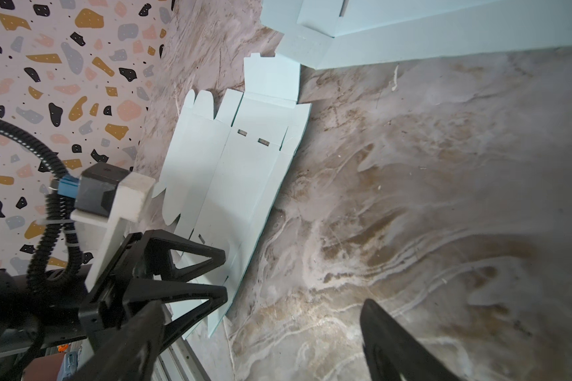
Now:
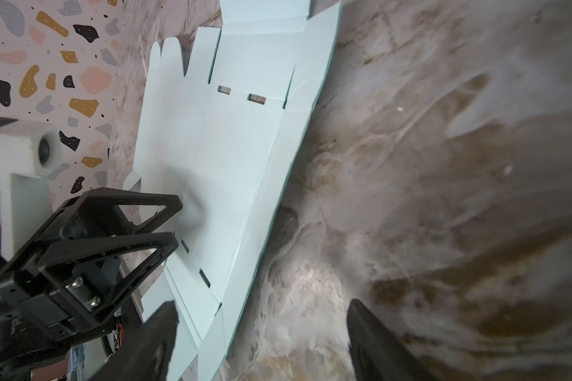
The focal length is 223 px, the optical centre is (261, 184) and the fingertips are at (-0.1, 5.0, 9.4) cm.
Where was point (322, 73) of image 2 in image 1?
[300, 136]
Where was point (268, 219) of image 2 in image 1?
[267, 216]
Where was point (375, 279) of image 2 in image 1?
[325, 246]
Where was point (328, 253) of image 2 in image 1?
[301, 235]
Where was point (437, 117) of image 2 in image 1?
[354, 161]
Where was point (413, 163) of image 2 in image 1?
[343, 183]
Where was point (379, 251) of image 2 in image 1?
[327, 231]
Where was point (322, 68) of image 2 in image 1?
[300, 133]
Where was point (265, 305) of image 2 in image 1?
[261, 273]
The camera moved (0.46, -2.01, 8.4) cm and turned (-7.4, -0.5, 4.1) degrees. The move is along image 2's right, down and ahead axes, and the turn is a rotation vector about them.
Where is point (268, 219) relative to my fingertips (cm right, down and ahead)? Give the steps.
Match in image 1: (267, 216)
Lens distortion: small
Corrected for the turn = (267, 216) rotated by (7.4, 0.5, -4.1) degrees = (270, 186)
Parallax in y = 186 − 219 = -33 px
Pixels from centre = 186 − 184 = 2 px
Depth = (focal length × move down − pixels from centre × move ahead) ÷ parallax = (223 × (-2.01) − 2 × 8.4) ÷ (-33) = (-448.23 − 16.8) ÷ (-33) = -465.03 ÷ (-33) = 14.1 cm
Right of the camera = (x − centre x) × depth ÷ focal length = (268 − 261) × 14.1 ÷ 223 = 0.4 cm
Down from the camera = (y − centre y) × depth ÷ focal length = (219 − 184) × 14.1 ÷ 223 = 2.2 cm
From the fingertips = (right, down, depth) − fingertips = (0.4, 2.2, 14.1) − (-0.1, 5.0, 9.4) = (0.5, -2.8, 4.7) cm
Between the fingers? no
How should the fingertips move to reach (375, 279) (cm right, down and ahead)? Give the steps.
Match in image 1: (325, 246)
Lens distortion: small
Corrected for the turn = (325, 246) rotated by (7.4, 0.5, -4.1) degrees = (329, 211)
Parallax in y = 211 − 279 = -68 px
Pixels from centre = 211 − 184 = 27 px
Depth = (focal length × move down − pixels from centre × move ahead) ÷ parallax = (223 × (-2.01) − 27 × 8.4) ÷ (-68) = (-448.23 − 226.8) ÷ (-68) = -675.03 ÷ (-68) = 9.9 cm
Right of the camera ≈ 5.1 cm
Down from the camera ≈ 4.0 cm
From the fingertips = (right, down, depth) − fingertips = (5.1, 4.0, 9.9) − (-0.1, 5.0, 9.4) = (5.2, -1.0, 0.5) cm
Between the fingers? no
